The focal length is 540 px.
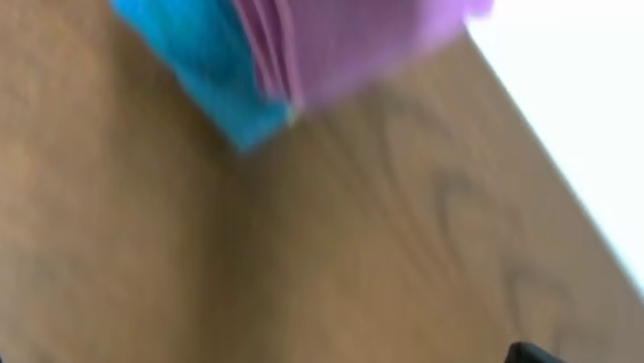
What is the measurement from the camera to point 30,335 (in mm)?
259

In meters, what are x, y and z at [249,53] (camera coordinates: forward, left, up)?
(0.270, 0.037, 0.065)

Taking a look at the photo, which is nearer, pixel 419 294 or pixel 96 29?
pixel 96 29

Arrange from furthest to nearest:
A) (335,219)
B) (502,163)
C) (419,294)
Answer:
(502,163), (419,294), (335,219)

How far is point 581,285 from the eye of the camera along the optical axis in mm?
529

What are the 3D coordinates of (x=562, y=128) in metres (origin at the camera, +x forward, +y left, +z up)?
(0.469, -0.193, 0.043)

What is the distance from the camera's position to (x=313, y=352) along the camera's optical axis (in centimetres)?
36.1

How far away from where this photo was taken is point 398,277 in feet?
1.31

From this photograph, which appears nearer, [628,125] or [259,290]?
[259,290]

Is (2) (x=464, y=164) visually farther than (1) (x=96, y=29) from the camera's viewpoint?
Yes

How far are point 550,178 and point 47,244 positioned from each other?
409mm

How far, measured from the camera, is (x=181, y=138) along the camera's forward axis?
29.9 cm

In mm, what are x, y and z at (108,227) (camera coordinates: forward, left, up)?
(279, 116, -25)

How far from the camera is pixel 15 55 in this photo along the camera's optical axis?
24.7 cm

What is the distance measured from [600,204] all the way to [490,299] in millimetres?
151

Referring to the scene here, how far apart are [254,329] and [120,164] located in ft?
0.43

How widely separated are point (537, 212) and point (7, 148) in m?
0.41

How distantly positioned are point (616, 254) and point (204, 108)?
0.45m

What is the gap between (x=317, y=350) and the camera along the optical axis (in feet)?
1.19

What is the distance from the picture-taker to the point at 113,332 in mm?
283

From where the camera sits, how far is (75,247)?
0.27 meters

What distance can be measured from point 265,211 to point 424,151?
0.14 m

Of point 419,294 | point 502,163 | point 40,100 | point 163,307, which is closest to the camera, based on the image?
point 40,100
